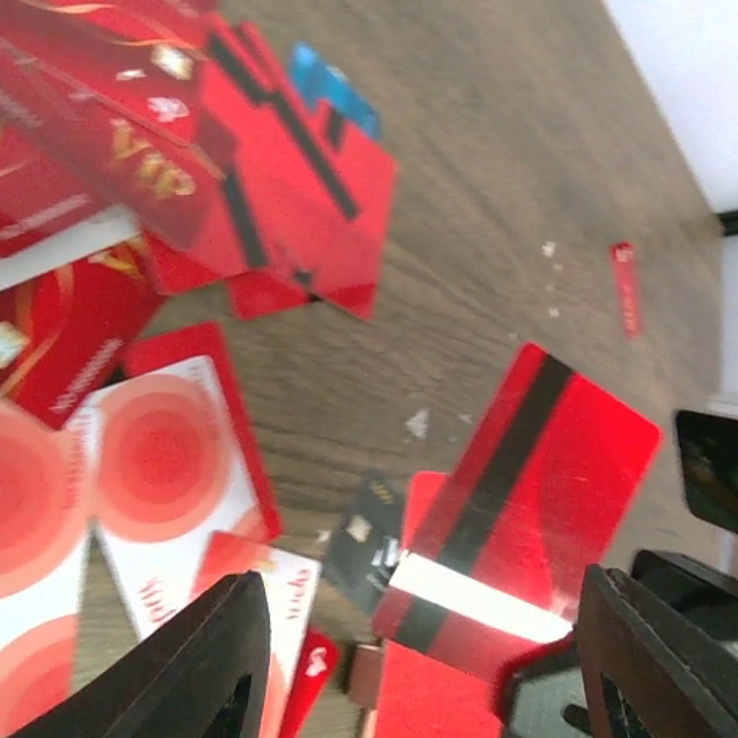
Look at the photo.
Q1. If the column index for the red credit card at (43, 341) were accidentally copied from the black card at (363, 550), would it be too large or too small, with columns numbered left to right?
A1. too large

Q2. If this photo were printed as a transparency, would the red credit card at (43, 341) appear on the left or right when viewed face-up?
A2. left

